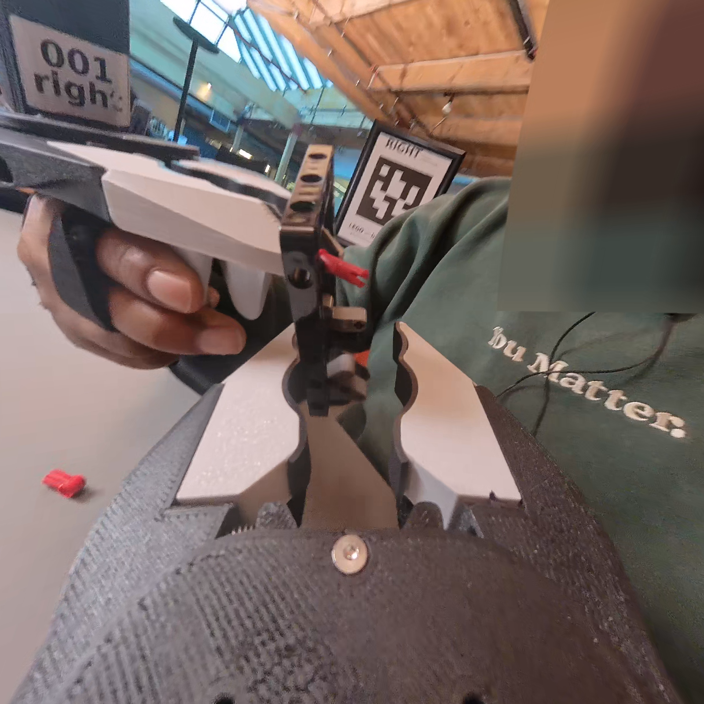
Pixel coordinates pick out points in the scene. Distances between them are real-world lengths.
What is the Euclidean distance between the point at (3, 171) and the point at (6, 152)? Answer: 0.009 m
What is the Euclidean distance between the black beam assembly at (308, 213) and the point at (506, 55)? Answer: 4.892 m
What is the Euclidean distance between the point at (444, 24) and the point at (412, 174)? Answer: 4.204 m
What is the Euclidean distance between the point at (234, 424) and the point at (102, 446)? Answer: 0.160 m
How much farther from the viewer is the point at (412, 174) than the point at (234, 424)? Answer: 0.656 m
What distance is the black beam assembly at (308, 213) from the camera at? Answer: 0.076 m
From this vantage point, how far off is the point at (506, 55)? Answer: 3.288 m
